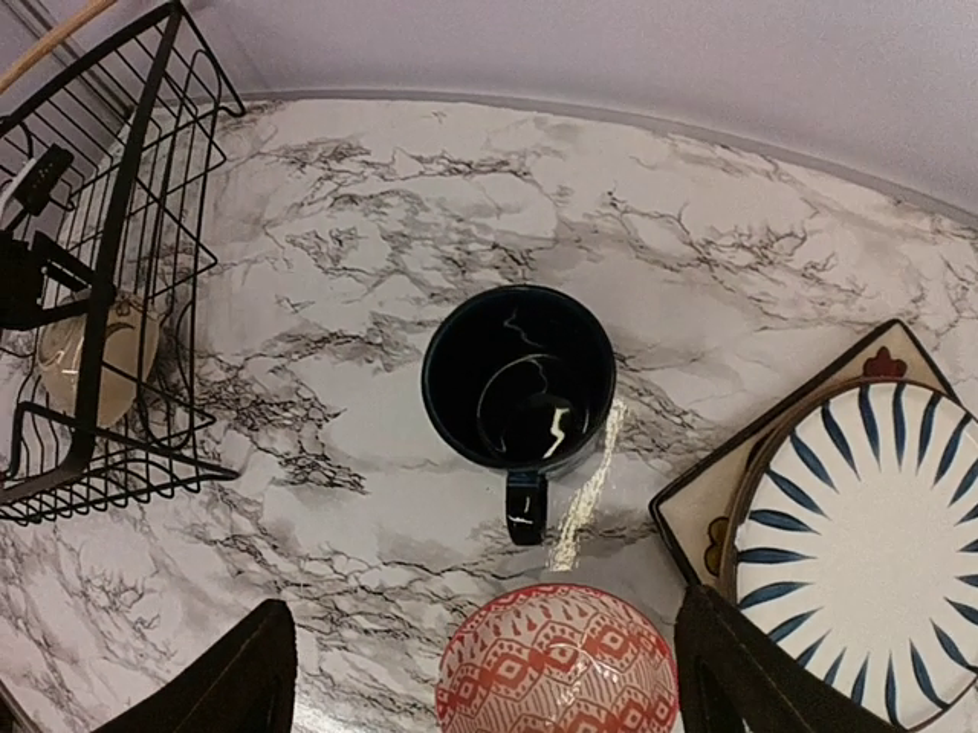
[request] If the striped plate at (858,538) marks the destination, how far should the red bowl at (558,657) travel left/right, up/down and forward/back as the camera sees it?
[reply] Right: 16.2 cm, up: 6.8 cm, back: 3.5 cm
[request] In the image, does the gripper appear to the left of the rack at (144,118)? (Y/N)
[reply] N
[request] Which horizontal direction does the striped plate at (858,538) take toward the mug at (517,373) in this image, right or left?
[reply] Left
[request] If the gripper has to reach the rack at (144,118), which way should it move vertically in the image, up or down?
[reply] Up
